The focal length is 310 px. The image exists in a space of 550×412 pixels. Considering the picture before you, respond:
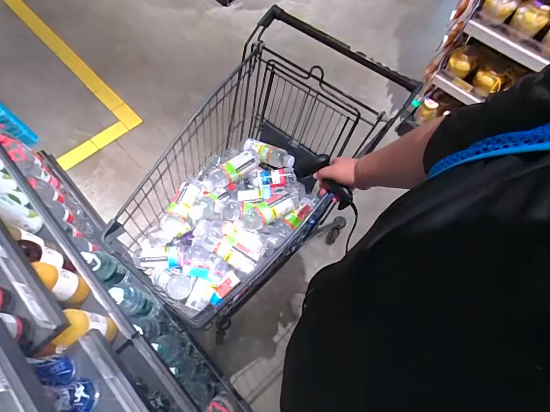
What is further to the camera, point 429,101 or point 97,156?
point 97,156

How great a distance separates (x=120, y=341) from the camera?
84.7cm

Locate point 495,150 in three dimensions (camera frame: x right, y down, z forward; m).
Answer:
(0.187, -0.047, 0.261)

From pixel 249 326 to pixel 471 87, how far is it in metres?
1.509

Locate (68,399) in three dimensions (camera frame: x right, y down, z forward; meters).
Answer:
(-0.342, 0.321, 0.512)

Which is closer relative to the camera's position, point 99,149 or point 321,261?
point 321,261

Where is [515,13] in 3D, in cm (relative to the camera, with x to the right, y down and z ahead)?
(88.4, -70.6, 112.9)

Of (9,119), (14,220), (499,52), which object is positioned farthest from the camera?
(9,119)

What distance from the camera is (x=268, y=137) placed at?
108.5 cm

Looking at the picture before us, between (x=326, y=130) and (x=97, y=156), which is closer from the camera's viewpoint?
(x=326, y=130)

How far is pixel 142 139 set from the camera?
1.897 metres

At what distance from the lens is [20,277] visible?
0.587 metres

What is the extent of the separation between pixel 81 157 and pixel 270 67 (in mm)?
1412

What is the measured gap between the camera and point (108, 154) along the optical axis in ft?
5.956

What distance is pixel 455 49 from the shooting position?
4.623 feet

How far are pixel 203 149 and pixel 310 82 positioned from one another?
383mm

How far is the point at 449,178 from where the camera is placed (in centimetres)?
28.5

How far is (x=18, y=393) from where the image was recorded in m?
0.368

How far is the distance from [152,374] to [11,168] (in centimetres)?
92.4

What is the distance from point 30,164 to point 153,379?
3.470 ft

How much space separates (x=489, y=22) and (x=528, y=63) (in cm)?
22.1

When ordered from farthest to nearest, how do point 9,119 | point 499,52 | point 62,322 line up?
point 9,119 → point 499,52 → point 62,322

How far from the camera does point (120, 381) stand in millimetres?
609
